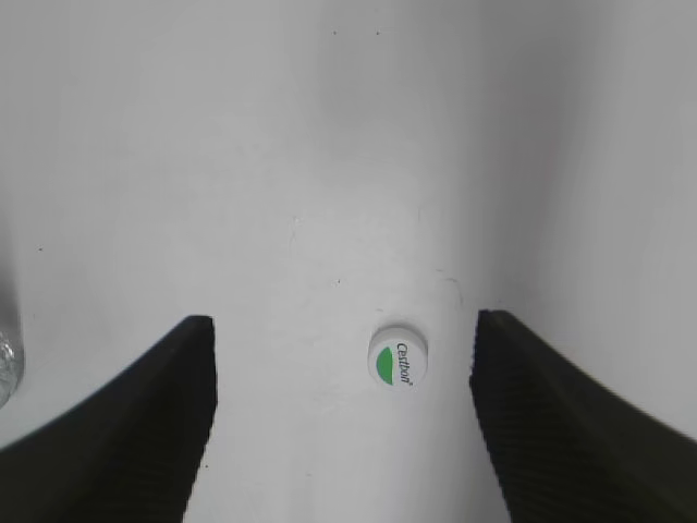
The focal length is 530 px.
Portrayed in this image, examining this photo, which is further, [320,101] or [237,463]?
[237,463]

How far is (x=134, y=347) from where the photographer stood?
0.994 ft

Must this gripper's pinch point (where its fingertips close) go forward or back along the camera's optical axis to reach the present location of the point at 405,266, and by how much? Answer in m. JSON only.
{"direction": "forward", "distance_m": 0.156}

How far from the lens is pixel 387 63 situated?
0.833ft

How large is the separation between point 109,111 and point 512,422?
25.0 centimetres

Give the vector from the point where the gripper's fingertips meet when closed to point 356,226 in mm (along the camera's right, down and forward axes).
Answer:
(4, -33, 153)

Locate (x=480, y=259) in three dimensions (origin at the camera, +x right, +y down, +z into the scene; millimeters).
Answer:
(66, 9, 273)

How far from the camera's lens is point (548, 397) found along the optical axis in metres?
0.08

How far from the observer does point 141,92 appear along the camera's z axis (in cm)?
26.8

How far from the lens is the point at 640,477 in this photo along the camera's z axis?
62mm

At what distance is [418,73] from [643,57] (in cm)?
10.0

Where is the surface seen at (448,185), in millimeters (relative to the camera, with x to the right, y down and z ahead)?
(48, -28, 265)

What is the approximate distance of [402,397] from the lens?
0.969ft

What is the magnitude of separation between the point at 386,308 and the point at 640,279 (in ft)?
0.42

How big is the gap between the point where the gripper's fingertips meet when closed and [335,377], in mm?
182

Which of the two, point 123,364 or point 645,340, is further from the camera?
point 123,364

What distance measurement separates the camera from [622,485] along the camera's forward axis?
0.06m

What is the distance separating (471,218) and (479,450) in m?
0.13

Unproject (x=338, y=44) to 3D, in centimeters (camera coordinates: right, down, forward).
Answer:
(-0.6, -9.3, 25.4)

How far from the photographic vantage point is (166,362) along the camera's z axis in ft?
0.31

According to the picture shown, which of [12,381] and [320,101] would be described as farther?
[12,381]

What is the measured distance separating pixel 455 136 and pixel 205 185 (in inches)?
5.08

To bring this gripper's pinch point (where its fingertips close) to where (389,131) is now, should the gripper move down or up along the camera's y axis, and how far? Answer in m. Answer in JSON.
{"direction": "up", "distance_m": 0.079}

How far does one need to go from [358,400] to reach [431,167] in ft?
0.44

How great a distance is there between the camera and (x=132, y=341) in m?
0.30
